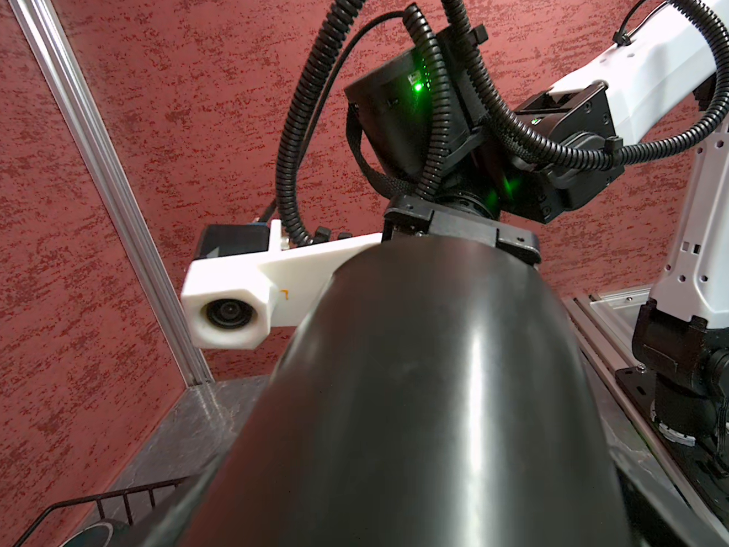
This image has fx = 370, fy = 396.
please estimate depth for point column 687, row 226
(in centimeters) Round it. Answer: 31 centimeters.
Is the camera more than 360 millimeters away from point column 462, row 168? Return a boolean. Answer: False
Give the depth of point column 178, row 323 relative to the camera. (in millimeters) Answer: 774 millimeters or so.
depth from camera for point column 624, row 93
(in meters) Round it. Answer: 0.20 meters, roughly.
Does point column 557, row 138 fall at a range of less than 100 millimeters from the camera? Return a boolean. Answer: False
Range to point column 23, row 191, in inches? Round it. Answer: Approximately 22 inches.
